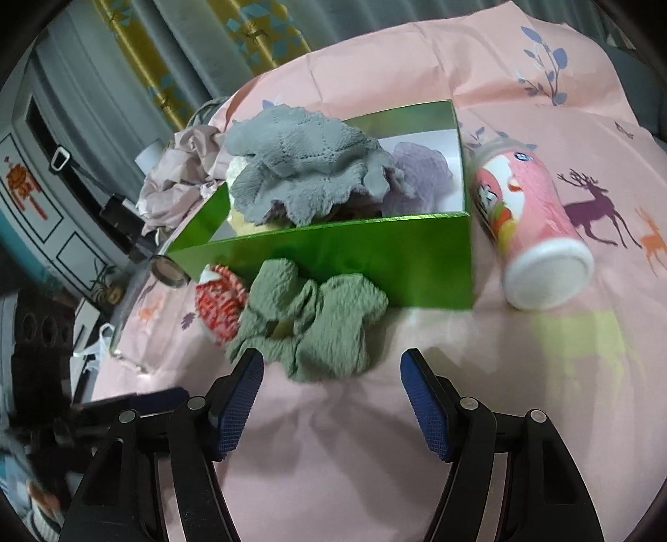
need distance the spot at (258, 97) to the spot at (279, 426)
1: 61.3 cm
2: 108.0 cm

1

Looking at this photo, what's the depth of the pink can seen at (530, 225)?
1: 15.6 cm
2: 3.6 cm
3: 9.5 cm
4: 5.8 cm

3

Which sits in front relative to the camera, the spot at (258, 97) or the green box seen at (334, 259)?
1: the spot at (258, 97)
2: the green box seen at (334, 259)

2

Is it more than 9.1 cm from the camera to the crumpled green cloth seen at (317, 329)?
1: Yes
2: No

1

